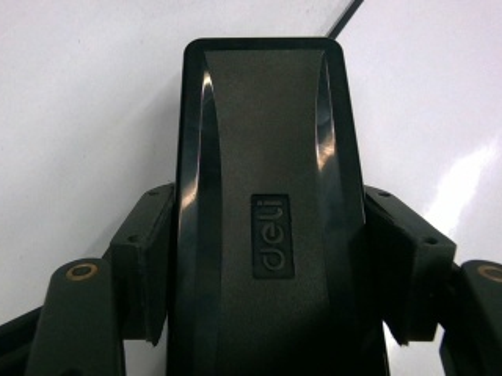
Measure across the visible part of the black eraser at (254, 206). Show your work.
Physical size ≈ 4.2 cm
Edge pixels: (178, 206), (361, 206)
Size in the image = 361 − 178 = 183 px
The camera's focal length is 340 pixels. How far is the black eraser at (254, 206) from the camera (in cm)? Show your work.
Distance = focal length × physical size / size in the image = 340 × 4.2 / 183 = 7.8 cm
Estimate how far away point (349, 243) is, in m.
0.07
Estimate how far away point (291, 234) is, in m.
0.08
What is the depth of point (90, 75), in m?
0.14
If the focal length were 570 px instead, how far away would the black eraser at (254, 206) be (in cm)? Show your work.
Distance = focal length × physical size / size in the image = 570 × 4.2 / 183 = 13.1 cm
